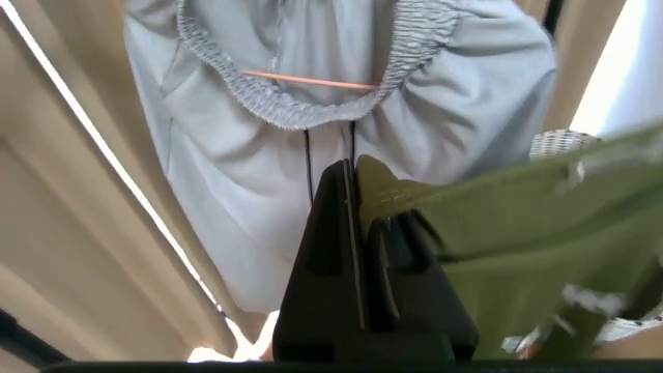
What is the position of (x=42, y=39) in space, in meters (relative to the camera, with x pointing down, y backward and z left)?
(-0.167, -0.380, 0.325)

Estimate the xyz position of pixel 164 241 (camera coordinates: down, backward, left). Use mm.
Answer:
(107, -643, 315)

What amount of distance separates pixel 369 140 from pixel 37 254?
0.552 m

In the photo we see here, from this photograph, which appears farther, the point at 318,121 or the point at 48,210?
the point at 48,210

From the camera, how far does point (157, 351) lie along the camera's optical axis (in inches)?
31.85

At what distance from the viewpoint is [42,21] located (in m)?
0.368

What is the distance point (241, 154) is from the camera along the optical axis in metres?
0.394

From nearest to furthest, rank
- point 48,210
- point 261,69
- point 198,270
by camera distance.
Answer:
point 261,69
point 48,210
point 198,270

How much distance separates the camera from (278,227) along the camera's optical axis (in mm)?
480

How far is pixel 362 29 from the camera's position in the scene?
26.4 centimetres

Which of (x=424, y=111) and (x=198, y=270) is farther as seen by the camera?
(x=198, y=270)

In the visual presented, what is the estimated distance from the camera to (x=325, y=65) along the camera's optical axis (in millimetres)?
299

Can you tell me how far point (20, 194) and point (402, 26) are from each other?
1.886ft

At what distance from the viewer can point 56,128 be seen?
451mm

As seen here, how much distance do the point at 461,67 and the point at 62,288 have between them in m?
0.687

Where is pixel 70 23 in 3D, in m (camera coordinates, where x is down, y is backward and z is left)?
(-0.188, -0.383, 0.296)

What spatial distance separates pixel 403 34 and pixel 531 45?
0.259ft

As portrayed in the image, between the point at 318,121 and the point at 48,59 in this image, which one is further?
the point at 48,59

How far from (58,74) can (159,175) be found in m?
0.194

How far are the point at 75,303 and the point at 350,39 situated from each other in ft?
2.139

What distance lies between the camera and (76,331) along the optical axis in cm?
60.7

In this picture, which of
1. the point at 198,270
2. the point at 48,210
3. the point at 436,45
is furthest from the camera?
the point at 198,270

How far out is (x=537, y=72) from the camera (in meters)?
0.206
